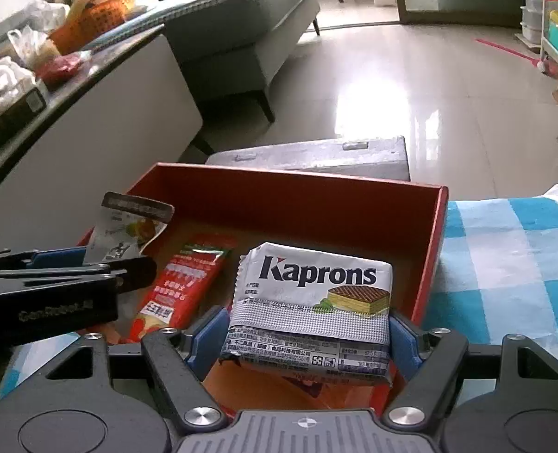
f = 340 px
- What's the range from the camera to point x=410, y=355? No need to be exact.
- Approx. 9 cm
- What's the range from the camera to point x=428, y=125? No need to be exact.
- Approx. 81 cm
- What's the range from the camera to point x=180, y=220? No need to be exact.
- Approx. 36 cm
